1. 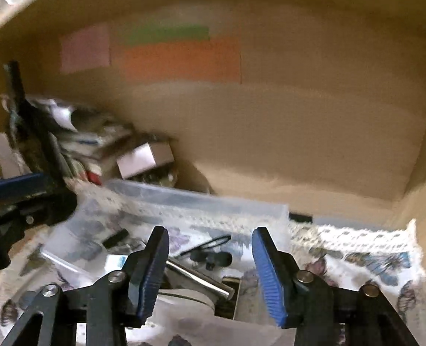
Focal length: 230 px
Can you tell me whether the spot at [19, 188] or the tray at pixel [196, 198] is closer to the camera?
spot at [19, 188]
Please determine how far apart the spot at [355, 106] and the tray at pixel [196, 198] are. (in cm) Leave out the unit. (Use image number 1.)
26.6
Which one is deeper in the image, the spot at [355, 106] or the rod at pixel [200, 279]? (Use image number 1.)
spot at [355, 106]
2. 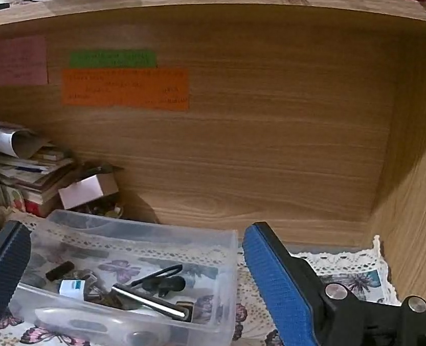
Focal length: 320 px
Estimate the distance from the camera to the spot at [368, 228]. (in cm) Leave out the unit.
48.6
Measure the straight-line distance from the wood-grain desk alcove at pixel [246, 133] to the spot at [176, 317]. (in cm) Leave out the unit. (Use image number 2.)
27.1
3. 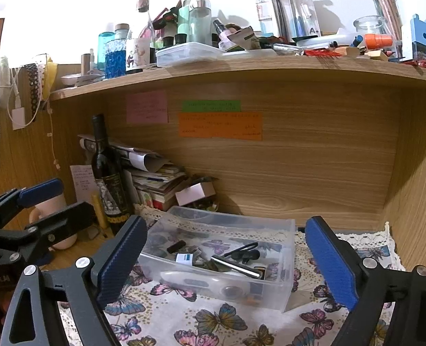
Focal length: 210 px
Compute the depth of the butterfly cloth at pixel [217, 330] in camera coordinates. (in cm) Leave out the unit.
24.7
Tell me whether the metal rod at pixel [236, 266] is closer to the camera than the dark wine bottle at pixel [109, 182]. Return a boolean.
true
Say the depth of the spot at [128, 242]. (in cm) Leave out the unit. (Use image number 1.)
30.8
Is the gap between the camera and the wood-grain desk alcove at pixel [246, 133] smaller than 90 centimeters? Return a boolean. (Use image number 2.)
true
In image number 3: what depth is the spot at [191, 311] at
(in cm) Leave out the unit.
28.0
